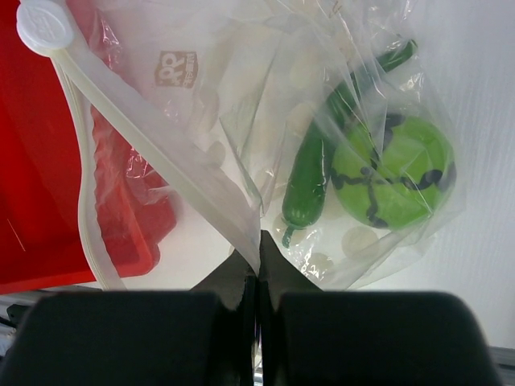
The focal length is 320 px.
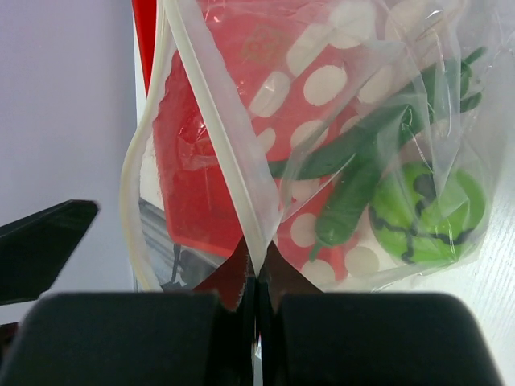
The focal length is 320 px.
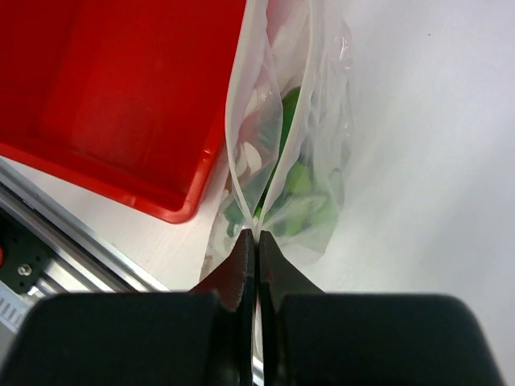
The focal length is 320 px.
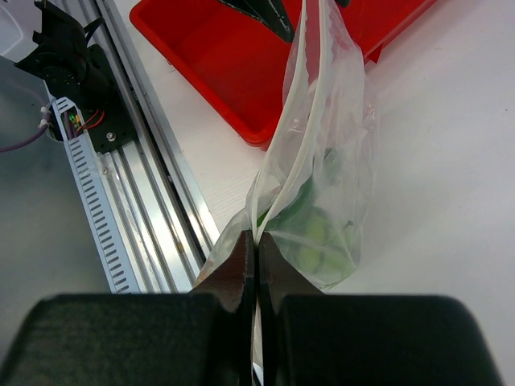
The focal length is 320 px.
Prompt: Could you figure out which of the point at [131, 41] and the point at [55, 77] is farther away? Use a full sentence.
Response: For the point at [131, 41] versus the point at [55, 77], the deeper object is the point at [131, 41].

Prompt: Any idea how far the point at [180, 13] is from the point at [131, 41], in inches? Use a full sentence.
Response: The distance from the point at [180, 13] to the point at [131, 41] is 4.5 inches.

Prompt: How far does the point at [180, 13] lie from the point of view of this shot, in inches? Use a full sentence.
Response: Measured from the camera, the point at [180, 13] is 19.0 inches away.

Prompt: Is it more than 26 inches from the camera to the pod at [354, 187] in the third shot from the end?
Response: no

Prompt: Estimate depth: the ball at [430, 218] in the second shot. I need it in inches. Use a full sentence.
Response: Along the camera's viewing axis, the ball at [430, 218] in the second shot is 11.4 inches out.

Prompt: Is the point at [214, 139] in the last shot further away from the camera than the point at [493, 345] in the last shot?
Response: yes

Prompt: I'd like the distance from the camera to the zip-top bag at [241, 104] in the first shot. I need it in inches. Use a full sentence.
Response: The camera is separated from the zip-top bag at [241, 104] in the first shot by 11.5 inches.

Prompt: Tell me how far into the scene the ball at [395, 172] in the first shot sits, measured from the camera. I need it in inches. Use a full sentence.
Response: The camera is separated from the ball at [395, 172] in the first shot by 10.2 inches.

